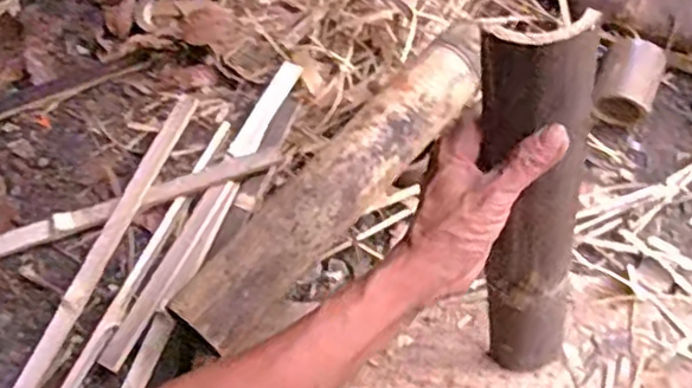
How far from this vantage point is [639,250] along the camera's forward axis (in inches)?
30.83

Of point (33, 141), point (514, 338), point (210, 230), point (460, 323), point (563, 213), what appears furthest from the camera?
point (33, 141)

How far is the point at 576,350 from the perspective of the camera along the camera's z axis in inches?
27.66

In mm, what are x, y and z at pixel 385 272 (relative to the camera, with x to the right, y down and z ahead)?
(24, 48, 442)

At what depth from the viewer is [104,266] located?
0.794 metres

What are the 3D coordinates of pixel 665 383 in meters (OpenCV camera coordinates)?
(0.299, 0.178, 0.679)

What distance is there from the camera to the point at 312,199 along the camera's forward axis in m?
0.708

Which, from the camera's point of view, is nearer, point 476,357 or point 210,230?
point 476,357

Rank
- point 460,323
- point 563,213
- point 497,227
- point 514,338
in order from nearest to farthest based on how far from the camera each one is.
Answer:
point 497,227, point 563,213, point 514,338, point 460,323

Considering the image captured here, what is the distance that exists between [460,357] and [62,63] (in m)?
0.641

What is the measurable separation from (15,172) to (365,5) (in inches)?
18.84

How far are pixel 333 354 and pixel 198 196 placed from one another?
1.389 ft

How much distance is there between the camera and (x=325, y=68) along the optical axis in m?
0.878

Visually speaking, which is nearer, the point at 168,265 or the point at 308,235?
the point at 308,235

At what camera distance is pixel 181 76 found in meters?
0.935

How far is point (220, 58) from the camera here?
937 mm

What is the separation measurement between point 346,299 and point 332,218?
0.905ft

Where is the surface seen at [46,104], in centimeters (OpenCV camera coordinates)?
(-38.9, -11.6, 94.3)

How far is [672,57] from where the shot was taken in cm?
87.5

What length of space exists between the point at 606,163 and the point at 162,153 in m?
0.511

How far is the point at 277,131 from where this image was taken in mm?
842

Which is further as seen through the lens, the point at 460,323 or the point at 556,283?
the point at 460,323

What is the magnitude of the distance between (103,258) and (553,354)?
1.580 feet
